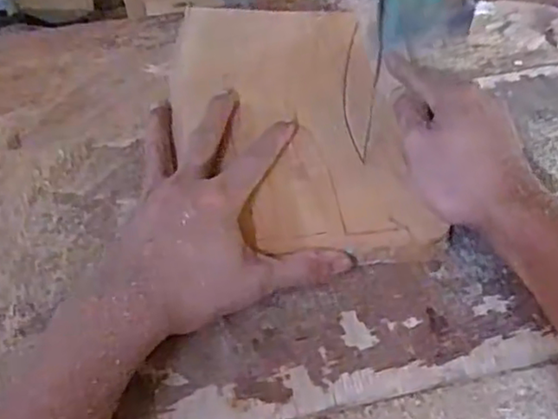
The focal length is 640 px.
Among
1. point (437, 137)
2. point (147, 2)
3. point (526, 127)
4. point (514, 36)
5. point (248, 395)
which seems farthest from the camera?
point (147, 2)

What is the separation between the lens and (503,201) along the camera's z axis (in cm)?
38.9

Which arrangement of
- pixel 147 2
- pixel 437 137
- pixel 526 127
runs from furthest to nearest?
pixel 147 2 > pixel 526 127 > pixel 437 137

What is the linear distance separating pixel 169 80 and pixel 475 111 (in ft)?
0.735

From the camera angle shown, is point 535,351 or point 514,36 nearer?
point 535,351

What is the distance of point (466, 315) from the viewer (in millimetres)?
402

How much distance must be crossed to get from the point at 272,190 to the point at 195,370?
5.04 inches

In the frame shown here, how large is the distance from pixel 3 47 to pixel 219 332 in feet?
1.168

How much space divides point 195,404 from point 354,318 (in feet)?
0.363

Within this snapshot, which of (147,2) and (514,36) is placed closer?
(514,36)

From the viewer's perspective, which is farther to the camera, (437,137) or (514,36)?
(514,36)

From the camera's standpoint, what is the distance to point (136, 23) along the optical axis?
592mm

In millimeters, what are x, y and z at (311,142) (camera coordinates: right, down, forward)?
(23, -47, 454)

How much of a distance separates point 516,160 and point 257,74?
204 millimetres

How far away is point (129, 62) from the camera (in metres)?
0.552

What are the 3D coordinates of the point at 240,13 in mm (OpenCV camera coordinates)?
(-32, -165, 539)

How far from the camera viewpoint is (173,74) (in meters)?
0.491

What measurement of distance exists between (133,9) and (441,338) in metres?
0.792

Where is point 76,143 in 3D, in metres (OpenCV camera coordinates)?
(-0.154, -0.050, 0.483)

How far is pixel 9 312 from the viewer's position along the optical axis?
391 millimetres

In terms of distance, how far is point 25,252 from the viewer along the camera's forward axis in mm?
421

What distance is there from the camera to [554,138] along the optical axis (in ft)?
1.629

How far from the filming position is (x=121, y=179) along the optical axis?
1.514 feet
